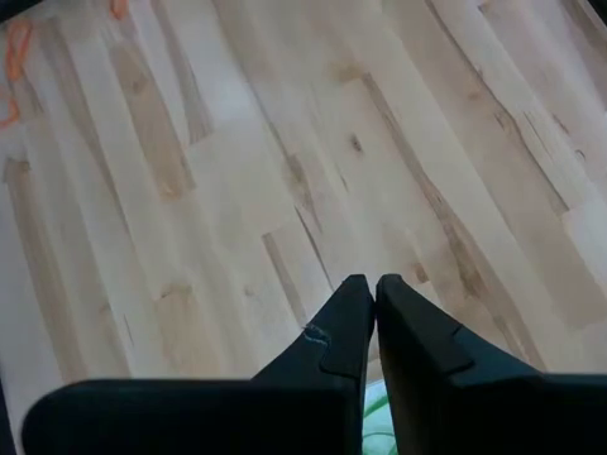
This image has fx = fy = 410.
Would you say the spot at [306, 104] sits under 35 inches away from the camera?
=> yes
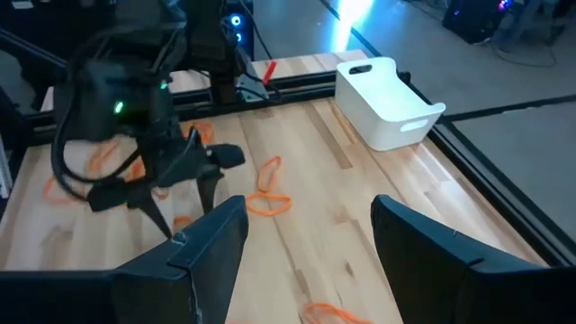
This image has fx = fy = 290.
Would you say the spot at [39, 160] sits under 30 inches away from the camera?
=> yes
